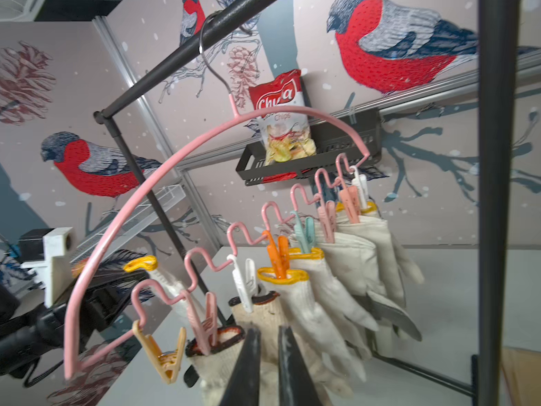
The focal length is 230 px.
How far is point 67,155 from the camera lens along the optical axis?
0.71 metres

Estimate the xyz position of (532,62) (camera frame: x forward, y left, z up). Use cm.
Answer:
(43.4, -48.2, 24.1)

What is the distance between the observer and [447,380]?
436mm

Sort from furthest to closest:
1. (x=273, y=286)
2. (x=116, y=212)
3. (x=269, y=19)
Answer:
(x=116, y=212)
(x=269, y=19)
(x=273, y=286)

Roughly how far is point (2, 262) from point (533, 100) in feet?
4.24

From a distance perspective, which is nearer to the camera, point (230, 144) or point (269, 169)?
point (269, 169)

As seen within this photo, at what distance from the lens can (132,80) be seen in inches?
34.08

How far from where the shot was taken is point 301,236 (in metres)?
0.30

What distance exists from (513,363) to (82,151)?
1.15 meters

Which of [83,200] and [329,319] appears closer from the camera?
[329,319]

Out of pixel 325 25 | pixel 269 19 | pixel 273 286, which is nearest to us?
pixel 273 286

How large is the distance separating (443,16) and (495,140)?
1.719 ft

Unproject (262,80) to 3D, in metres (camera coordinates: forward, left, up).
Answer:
(0.712, 0.025, 0.351)

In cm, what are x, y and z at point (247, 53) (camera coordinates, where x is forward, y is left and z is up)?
(68.5, 6.8, 41.4)

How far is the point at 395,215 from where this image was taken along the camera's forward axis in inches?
29.60

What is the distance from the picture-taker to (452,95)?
1.648ft

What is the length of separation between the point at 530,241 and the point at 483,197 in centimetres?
70.8

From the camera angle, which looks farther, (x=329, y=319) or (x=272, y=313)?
(x=329, y=319)

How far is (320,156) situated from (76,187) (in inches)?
29.63

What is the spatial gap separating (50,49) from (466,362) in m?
1.28

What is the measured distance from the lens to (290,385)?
6.8 cm

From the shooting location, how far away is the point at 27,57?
644 millimetres

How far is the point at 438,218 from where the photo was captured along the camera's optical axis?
2.294ft
